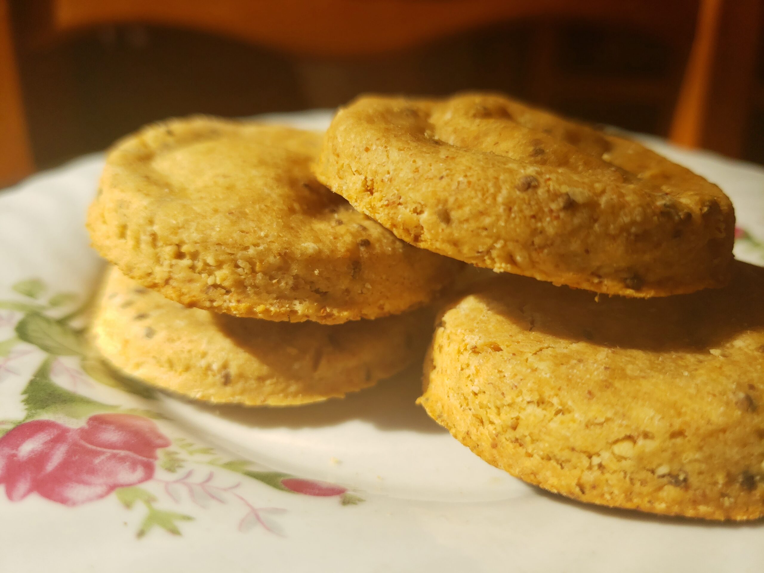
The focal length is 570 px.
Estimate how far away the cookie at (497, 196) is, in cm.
10.3
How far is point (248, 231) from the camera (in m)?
0.10
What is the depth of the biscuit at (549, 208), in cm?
10.3
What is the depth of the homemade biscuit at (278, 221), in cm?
11.2
